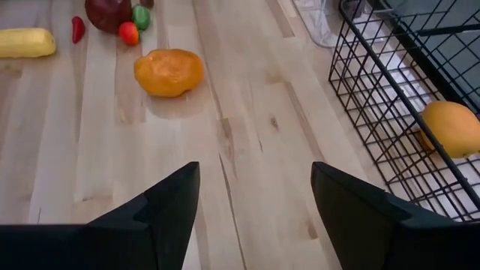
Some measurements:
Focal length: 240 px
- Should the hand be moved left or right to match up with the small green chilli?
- Left!
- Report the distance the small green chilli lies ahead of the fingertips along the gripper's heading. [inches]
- 14.0 inches or so.
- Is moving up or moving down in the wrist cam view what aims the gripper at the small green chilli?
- Go up.
